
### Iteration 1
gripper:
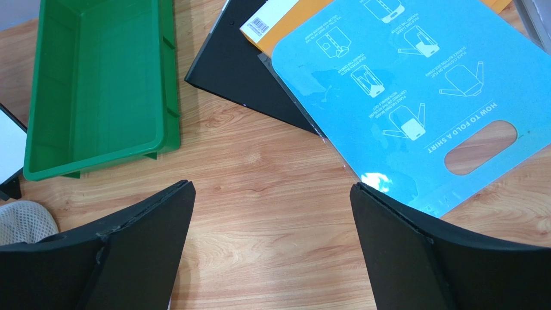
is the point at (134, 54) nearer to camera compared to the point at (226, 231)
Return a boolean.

False

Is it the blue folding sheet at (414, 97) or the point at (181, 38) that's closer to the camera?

blue folding sheet at (414, 97)


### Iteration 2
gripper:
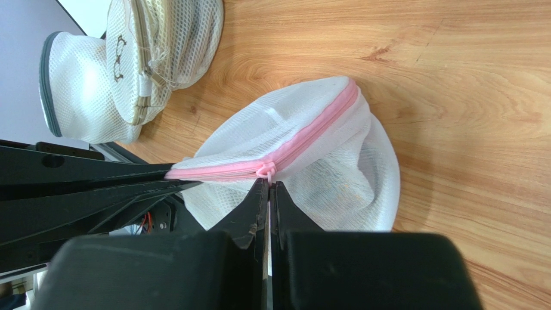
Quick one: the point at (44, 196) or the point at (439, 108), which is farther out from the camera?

point at (439, 108)

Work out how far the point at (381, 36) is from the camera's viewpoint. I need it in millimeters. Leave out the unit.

225

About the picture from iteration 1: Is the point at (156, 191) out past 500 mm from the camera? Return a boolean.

False


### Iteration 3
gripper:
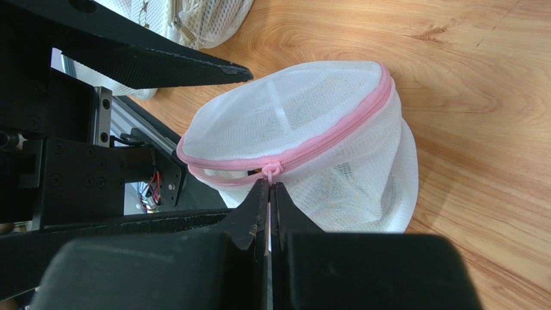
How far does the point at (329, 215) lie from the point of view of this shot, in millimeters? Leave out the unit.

179

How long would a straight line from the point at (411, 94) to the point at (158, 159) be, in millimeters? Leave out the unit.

404

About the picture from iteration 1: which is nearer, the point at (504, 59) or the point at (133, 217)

point at (133, 217)


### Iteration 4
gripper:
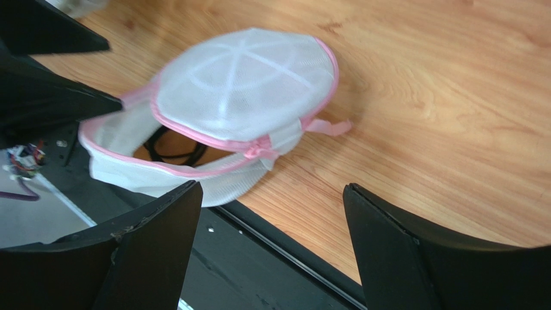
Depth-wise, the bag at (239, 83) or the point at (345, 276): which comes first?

bag at (239, 83)

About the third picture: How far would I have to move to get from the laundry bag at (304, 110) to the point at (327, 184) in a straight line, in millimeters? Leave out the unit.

49

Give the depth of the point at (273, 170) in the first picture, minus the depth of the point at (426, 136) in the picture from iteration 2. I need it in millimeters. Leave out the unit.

166

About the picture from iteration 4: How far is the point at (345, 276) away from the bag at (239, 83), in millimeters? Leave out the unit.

207

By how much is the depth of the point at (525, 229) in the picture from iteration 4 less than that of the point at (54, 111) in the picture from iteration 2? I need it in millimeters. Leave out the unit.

183

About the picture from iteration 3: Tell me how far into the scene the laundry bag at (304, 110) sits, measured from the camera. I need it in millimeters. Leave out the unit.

156

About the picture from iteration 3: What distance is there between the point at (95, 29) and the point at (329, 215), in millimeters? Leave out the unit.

157

